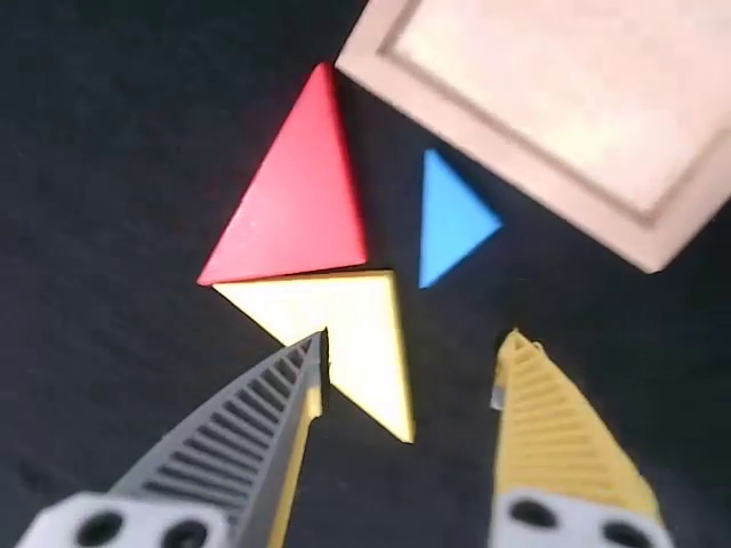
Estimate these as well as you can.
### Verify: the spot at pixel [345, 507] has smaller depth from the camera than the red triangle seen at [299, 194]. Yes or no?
No

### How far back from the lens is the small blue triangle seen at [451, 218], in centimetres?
About 17.6 centimetres

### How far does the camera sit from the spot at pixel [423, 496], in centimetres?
About 21.7 centimetres

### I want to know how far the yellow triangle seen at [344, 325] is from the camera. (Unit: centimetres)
About 19.8 centimetres

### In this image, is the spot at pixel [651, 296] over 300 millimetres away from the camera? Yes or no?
No

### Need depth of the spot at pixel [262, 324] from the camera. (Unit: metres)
About 0.207 metres

